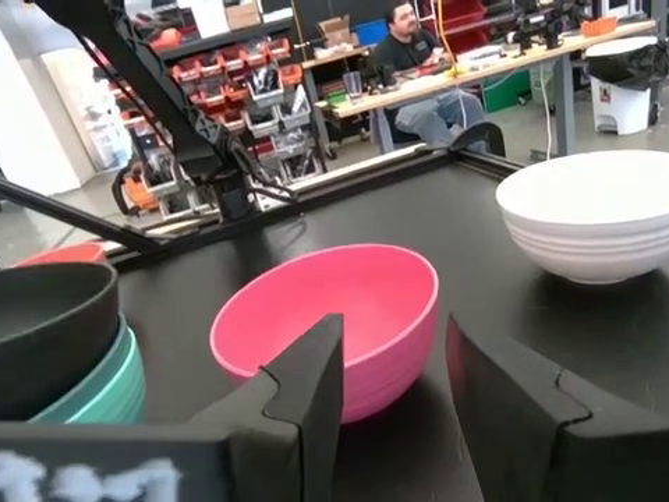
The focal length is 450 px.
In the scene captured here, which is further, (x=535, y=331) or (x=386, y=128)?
(x=386, y=128)

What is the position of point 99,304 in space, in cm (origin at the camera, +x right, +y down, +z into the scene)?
(-12.4, 2.8, 24.0)

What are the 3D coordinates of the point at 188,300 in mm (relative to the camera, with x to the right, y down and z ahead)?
(-166, 57, 520)

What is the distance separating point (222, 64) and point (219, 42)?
0.09 metres

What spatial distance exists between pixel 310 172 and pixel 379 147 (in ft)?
1.69

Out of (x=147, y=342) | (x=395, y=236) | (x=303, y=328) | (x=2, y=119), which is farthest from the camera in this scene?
(x=2, y=119)

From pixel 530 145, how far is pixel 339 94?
4.780ft

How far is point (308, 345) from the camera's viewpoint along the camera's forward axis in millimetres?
85

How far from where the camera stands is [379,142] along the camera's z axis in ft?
8.32

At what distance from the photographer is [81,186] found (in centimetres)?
459.9

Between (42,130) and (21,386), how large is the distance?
5080 mm

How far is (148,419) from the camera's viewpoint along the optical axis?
34.6 centimetres

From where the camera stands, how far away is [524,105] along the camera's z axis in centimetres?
405.4

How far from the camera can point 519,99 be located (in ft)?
12.92

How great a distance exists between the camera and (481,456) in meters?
0.08

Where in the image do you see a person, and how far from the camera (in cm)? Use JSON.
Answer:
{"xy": [406, 50], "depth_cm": 255.1}

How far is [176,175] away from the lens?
6.933 ft

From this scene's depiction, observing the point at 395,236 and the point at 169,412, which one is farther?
the point at 395,236
